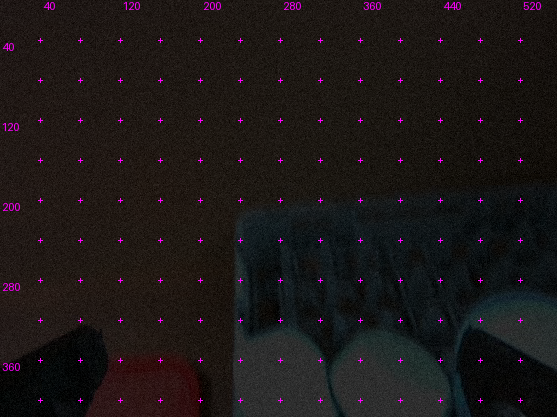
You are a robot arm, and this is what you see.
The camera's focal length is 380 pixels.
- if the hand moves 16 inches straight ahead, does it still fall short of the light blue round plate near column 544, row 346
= no
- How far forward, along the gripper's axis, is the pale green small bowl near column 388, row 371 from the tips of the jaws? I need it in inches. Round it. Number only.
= 7
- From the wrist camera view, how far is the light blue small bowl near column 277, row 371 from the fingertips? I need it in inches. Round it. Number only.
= 11
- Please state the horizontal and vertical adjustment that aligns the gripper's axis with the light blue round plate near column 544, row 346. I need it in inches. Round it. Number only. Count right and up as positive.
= (+9, -7)
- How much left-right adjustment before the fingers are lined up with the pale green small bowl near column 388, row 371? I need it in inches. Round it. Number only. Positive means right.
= +4
